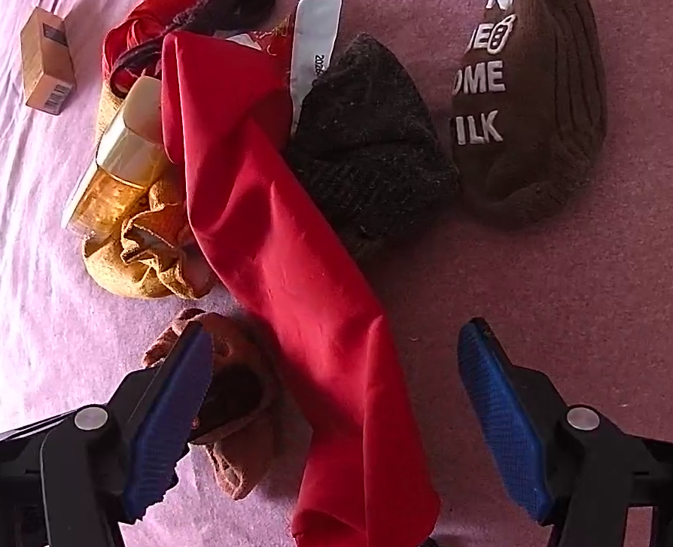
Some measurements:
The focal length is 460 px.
What is the distance between the camera and the spot at pixel column 265, row 451?
a) 37 cm
b) 10 cm
c) 19 cm

c

Compute the depth of the spot at pixel column 603, row 170 in camera coordinates.
a) 7 cm
b) 14 cm

b

I'd like the distance from the camera to the spot at pixel column 525, row 169.
a) 14 cm
b) 7 cm
c) 4 cm
d) 26 cm

a

How far off is the spot at pixel column 90, row 430 from the spot at pixel column 303, row 542?
a) 10 cm
b) 6 cm
c) 4 cm

a

What's the camera depth reading for the spot at pixel column 303, row 542?
a) 14 cm
b) 29 cm
c) 60 cm

a

what is distance of the spot at pixel column 250, row 209 to the camera
a) 12 cm
b) 26 cm

a

What is the distance between the camera and the spot at pixel column 90, row 430?
a) 7 cm
b) 16 cm

a

